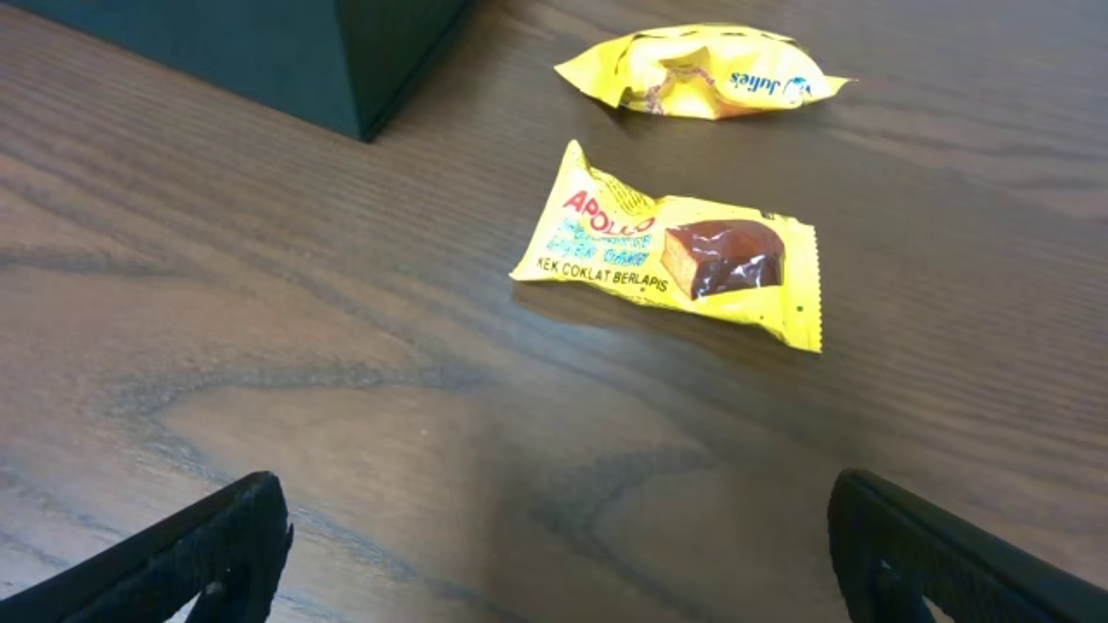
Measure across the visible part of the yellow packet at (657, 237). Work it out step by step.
Actual size: about 10.2 cm
Edges: (544, 210), (817, 276)
Size in the image = sqrt((817 - 544)^2 + (276 - 210)^2) = 281 px
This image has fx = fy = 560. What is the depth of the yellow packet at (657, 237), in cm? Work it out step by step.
Depth = focal length * actual size / size in the image = 560 * 10.2 / 281 = 20.3 cm
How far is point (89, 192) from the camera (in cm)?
20.1
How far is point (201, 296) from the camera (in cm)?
18.9
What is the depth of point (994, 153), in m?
0.282
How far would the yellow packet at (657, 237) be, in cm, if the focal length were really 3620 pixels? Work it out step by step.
Depth = focal length * actual size / size in the image = 3620 * 10.2 / 281 = 131.4 cm
